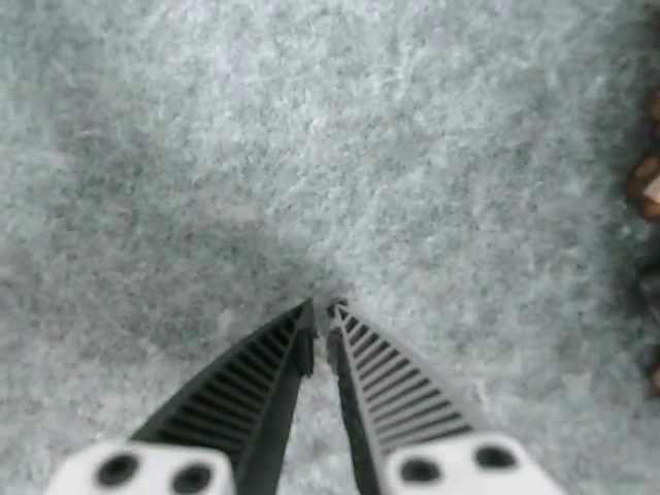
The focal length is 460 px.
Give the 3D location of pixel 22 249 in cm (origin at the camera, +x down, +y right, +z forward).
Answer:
(0.0, -8.3, 12.6)

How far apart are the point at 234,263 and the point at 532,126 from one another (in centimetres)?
8.4

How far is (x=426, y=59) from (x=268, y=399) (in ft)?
0.294

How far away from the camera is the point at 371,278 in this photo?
0.121m

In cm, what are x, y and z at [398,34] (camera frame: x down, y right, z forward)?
(-5.4, 1.7, 11.9)

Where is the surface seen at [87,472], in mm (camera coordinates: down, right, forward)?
(34, -37, 70)

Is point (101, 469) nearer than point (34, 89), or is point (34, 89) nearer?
point (101, 469)

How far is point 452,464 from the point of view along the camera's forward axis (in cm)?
7.1

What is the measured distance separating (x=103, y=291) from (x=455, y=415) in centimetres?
9.5

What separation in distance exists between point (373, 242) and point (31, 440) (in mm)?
109

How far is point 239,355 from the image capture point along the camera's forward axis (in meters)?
0.104

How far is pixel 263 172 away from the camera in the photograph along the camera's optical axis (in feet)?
0.400

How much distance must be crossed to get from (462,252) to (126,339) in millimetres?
92

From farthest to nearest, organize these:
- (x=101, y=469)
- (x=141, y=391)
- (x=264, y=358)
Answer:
(x=141, y=391) → (x=264, y=358) → (x=101, y=469)

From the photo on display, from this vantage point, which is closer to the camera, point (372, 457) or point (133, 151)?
point (372, 457)

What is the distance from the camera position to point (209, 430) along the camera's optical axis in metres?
0.085

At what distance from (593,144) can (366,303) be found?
0.069 m

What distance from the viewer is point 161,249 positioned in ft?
0.408

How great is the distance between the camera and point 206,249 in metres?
0.124

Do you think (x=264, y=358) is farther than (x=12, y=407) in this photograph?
No

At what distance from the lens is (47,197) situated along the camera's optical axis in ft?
0.411

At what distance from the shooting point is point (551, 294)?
0.386 ft

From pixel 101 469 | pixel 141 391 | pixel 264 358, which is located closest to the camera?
pixel 101 469
